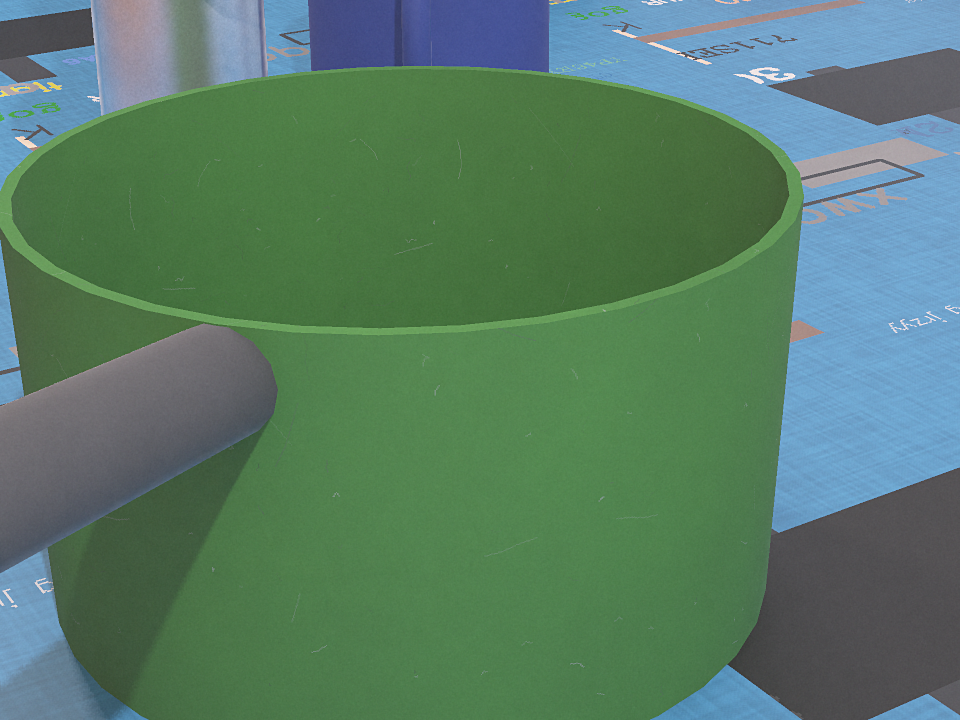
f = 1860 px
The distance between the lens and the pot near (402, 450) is 0.33 metres.
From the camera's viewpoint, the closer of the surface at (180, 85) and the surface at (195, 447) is the surface at (195, 447).
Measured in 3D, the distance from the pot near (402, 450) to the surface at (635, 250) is 0.15 metres.
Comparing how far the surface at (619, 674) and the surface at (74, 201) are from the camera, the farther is the surface at (74, 201).
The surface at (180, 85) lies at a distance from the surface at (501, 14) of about 0.16 metres.
